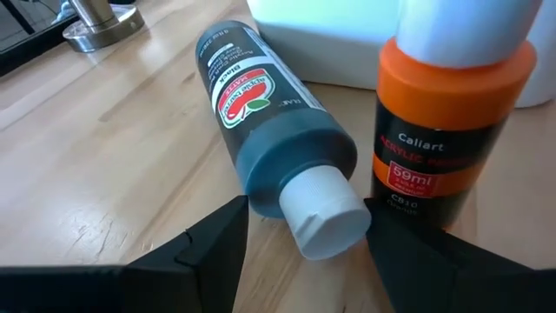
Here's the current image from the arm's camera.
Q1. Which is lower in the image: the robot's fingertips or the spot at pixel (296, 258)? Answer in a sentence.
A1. The spot at pixel (296, 258) is lower in the image.

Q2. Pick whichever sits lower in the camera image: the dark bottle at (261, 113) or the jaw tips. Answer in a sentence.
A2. The jaw tips are lower in the camera image.

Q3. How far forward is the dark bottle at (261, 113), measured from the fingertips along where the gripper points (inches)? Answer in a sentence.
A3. The approach-axis offset between the TCP and the dark bottle at (261, 113) is 0.4 inches.

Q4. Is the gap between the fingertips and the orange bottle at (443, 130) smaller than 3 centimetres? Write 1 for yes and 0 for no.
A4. 0

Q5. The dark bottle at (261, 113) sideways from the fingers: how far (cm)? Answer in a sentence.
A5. Measured left/right from the fingertips, the dark bottle at (261, 113) sits 1.7 centimetres to the left.

